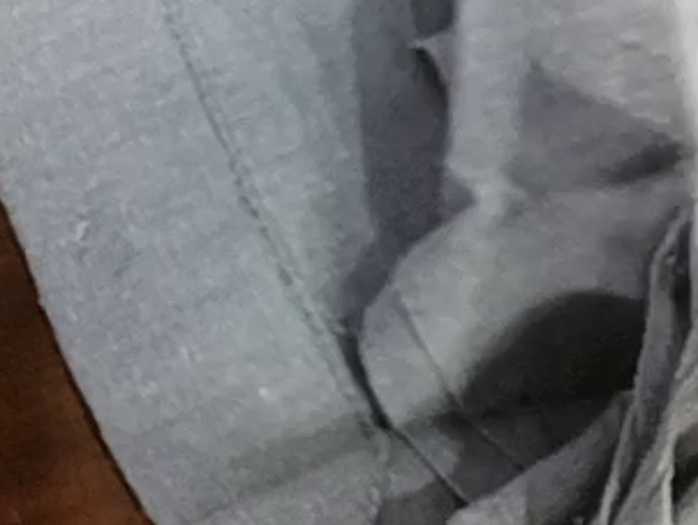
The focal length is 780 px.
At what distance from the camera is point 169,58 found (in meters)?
0.11

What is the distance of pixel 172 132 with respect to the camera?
0.11 metres

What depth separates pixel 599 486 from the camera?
3.89 inches

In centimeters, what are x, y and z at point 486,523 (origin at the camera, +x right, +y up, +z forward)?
(1.7, -3.4, 9.5)

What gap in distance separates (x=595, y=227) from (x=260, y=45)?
5.6 centimetres

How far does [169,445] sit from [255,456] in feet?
0.04

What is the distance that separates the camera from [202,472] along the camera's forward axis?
106 millimetres

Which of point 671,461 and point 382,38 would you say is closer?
point 671,461

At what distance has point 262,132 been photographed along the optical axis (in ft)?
0.36

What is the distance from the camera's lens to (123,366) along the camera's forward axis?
10.5cm

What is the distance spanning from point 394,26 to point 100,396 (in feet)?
0.23

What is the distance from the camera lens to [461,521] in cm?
9.4

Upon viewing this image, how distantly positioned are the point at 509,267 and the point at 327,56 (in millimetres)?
41

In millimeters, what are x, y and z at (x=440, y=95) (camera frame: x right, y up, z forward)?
(14, 26, 118)

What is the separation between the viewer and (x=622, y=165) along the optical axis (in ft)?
0.36

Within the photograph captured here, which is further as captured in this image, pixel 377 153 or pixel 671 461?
pixel 377 153

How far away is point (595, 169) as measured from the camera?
0.11m

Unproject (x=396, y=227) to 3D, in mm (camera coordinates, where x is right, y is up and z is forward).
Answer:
(7, 5, 115)

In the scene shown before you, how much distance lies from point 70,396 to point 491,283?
61 millimetres

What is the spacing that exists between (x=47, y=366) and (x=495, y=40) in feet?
0.26
